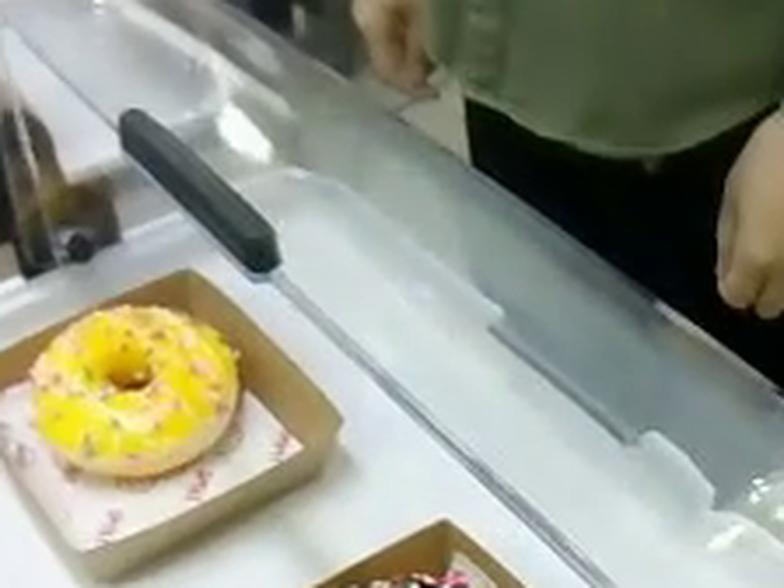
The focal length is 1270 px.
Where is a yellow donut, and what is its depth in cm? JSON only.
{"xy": [141, 383], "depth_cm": 56.9}
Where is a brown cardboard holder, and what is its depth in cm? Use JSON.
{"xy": [274, 376], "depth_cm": 57.2}
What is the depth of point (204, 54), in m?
0.57
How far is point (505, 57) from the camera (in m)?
0.70
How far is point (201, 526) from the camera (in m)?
0.52
